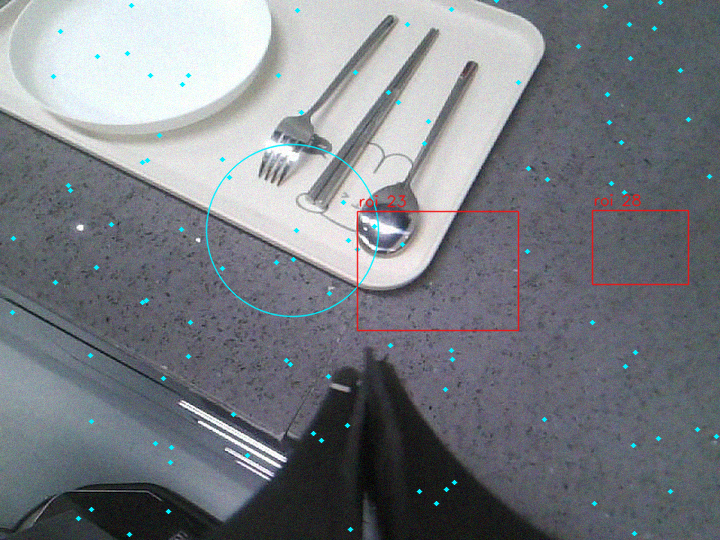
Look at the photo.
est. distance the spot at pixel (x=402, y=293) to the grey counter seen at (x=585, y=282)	11.1 cm
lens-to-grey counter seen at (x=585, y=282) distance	33.4 cm
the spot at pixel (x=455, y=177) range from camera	37.0 cm
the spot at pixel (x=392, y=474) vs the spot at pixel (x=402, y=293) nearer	The spot at pixel (x=392, y=474)
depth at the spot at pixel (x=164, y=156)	37.1 cm
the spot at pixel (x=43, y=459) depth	110.5 cm
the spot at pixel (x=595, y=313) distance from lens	32.5 cm
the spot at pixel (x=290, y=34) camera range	43.4 cm
